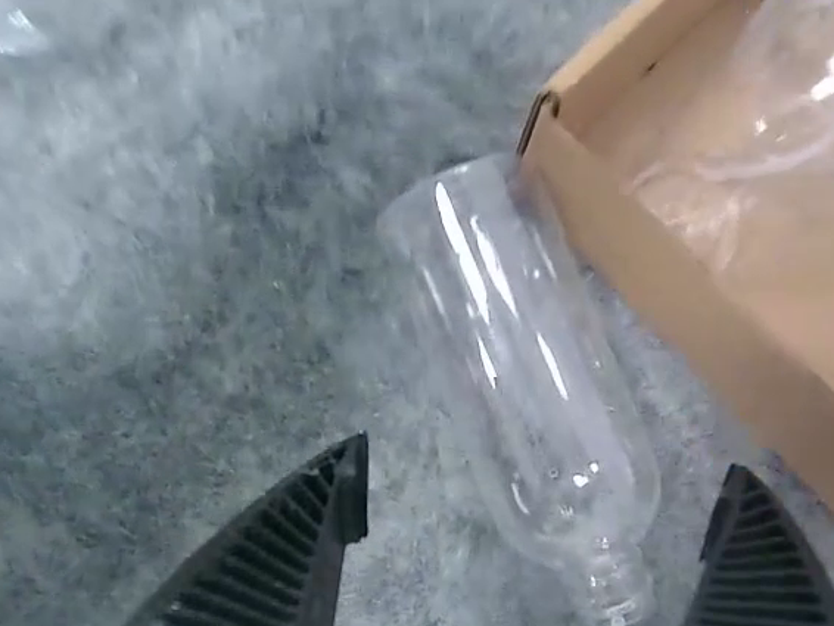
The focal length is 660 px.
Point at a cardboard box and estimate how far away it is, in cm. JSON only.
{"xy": [778, 368], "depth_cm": 15.9}
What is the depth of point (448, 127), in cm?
20.2
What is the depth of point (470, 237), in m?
0.187
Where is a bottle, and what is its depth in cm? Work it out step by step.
Position in the image: (572, 500)
Edge pixels: (448, 171), (627, 623)
Span in the image = √((627 − 448)² + (623 − 171)²) = 486 px
Real span ≈ 13.3 cm
Distance = focal length × real span / span in the image = 660 × 13.3 / 486 = 18.1 cm
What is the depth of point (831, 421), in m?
0.156
